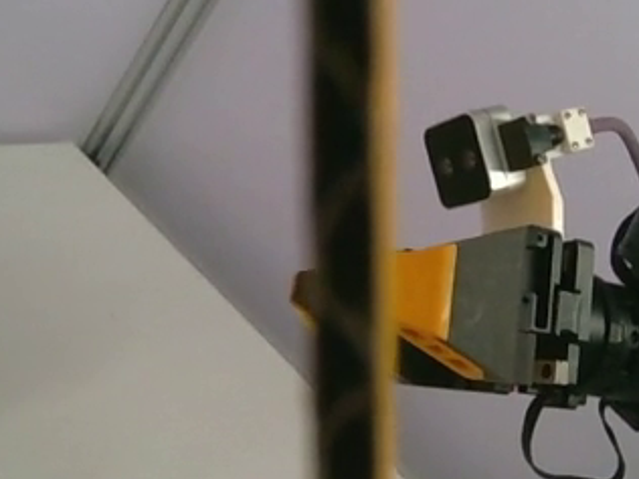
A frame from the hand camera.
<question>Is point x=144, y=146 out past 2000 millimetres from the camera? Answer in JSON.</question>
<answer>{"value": false}</answer>
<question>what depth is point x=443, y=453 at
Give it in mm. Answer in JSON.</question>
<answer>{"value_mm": 821}</answer>
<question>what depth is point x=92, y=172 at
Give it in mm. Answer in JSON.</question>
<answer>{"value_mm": 869}</answer>
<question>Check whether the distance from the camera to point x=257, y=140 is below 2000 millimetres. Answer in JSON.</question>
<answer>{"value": true}</answer>
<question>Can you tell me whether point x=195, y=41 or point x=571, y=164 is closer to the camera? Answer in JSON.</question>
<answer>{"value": "point x=571, y=164"}</answer>
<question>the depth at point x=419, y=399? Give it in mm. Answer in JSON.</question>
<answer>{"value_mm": 823}</answer>
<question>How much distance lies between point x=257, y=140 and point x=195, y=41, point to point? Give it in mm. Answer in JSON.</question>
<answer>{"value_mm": 133}</answer>
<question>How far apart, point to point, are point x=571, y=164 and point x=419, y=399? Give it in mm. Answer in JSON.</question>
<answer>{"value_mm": 284}</answer>
